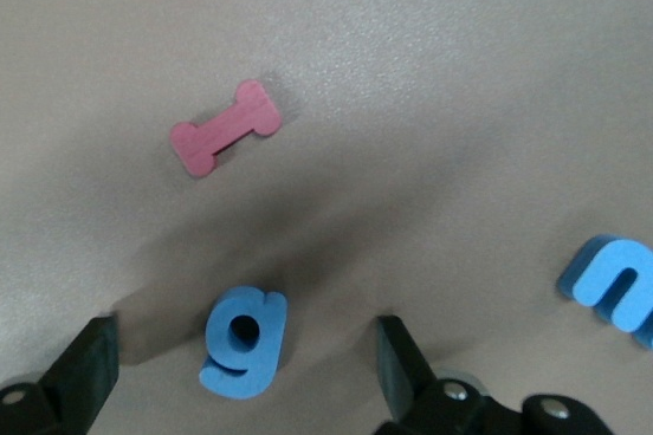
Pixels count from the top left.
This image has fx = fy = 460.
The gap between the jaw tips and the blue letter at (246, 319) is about 2.0 centimeters.
